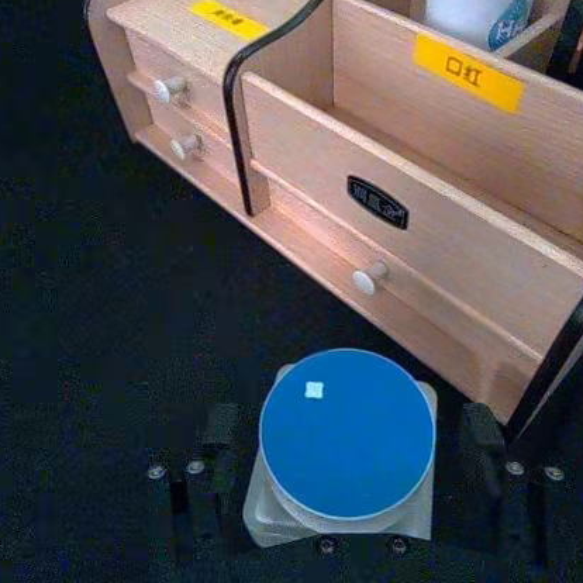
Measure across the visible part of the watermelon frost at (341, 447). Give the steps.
True size ≈ 5.2 cm
Opposite edges: (258, 447), (435, 447)
Size in pixels = 435 - 258 = 177 px
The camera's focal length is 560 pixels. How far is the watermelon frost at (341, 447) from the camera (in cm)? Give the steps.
Depth = focal length * true size / size in pixels = 560 * 5.2 / 177 = 16.5 cm
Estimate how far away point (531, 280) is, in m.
0.177
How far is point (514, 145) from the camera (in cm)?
22.2
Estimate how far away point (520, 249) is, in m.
0.173
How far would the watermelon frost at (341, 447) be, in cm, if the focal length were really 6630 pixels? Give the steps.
Depth = focal length * true size / size in pixels = 6630 * 5.2 / 177 = 194.8 cm
